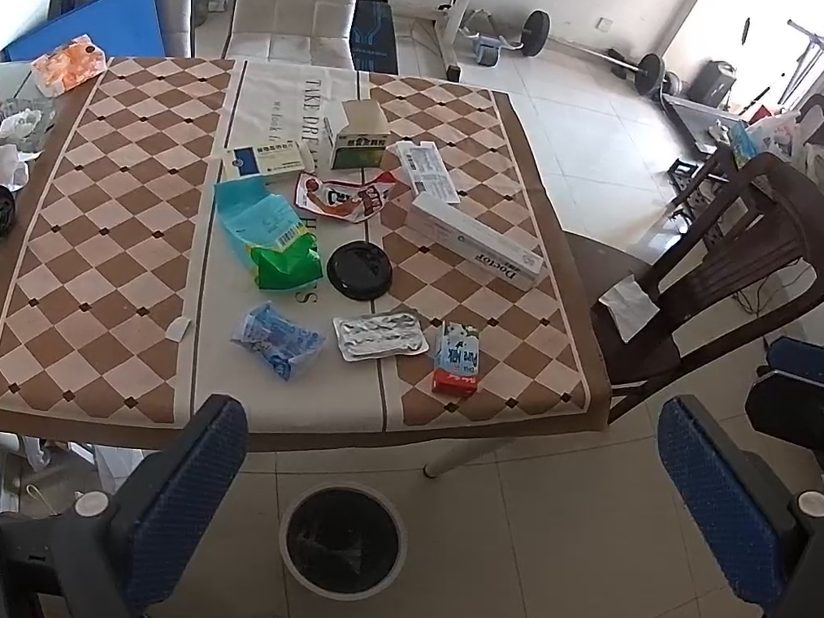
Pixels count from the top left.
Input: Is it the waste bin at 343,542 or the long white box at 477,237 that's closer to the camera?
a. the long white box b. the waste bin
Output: a
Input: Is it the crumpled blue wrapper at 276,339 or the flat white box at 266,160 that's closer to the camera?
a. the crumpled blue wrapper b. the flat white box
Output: a
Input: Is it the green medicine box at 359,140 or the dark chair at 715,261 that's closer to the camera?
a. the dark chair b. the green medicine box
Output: b
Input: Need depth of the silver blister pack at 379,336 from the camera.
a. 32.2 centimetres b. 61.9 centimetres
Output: b
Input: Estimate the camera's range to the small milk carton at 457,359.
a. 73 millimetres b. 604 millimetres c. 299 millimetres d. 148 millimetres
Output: b
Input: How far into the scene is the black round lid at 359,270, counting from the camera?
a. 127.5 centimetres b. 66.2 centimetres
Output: b
